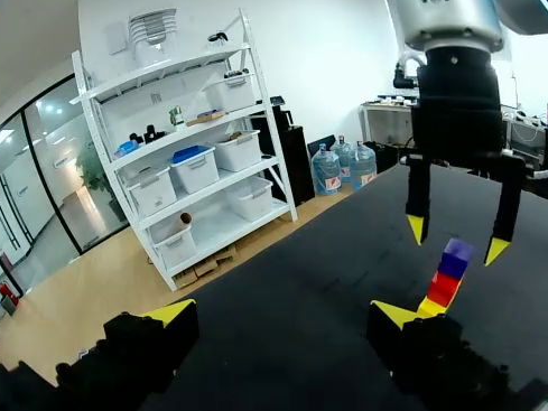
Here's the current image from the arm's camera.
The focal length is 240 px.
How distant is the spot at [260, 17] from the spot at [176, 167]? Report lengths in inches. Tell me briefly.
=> From the spot at [176, 167] to the spot at [260, 17] it is 66.1 in.
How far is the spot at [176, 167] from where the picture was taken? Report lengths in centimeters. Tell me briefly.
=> In this image, the depth of the spot at [176, 167] is roughly 133.7 cm.
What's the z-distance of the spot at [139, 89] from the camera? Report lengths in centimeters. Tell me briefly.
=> Along the camera's viewing axis, the spot at [139, 89] is 139.2 cm out.
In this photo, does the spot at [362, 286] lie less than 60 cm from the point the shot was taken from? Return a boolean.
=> true
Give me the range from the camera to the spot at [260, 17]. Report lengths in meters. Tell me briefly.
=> The spot at [260, 17] appears at a camera distance of 1.725 m.
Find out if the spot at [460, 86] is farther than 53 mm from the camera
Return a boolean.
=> true
